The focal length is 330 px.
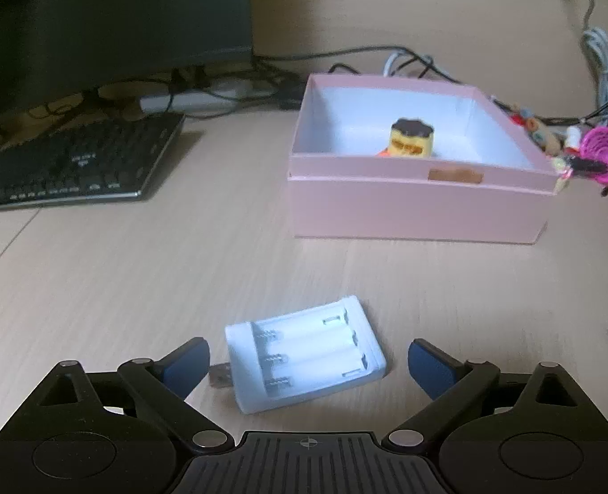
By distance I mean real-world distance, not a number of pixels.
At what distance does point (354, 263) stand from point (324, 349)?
0.085 m

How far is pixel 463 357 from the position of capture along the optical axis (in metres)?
0.169

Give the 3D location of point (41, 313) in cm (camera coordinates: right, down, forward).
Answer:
(-20.9, 5.0, 20.1)

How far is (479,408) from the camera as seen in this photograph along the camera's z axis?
7.3 centimetres

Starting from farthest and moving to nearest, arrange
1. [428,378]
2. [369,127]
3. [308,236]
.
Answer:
[369,127] → [308,236] → [428,378]

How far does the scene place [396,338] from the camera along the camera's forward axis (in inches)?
7.19

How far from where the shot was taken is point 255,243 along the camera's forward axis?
0.801 ft

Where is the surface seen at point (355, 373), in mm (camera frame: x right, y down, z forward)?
(25, 62, 156)

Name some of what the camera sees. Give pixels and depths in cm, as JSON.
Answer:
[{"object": "white battery charger", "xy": [307, 353], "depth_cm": 15.3}, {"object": "pink box", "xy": [418, 203], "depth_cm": 21.4}, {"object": "yellow toy", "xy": [411, 139], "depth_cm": 27.8}, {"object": "desk", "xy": [128, 270], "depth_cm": 23.0}]

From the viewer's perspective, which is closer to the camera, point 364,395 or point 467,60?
point 364,395

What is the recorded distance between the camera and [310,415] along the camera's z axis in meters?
0.153

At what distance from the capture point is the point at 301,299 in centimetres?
20.7

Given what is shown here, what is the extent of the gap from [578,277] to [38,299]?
446 millimetres

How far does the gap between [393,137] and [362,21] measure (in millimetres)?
226

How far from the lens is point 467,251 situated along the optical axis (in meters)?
0.227

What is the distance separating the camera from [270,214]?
0.268 meters

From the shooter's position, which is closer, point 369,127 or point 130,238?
point 130,238

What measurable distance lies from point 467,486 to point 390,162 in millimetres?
186
